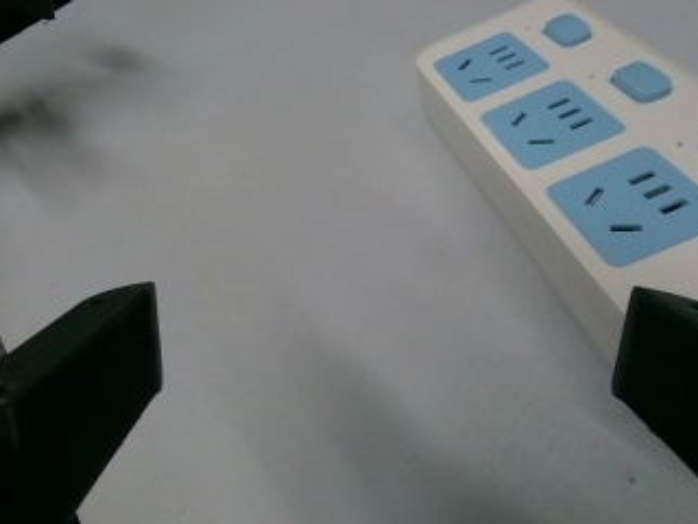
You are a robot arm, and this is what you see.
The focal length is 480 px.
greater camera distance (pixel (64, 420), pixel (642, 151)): pixel (642, 151)
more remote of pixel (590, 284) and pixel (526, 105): pixel (526, 105)
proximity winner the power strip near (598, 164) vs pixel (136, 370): pixel (136, 370)
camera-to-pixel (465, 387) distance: 5.8 in
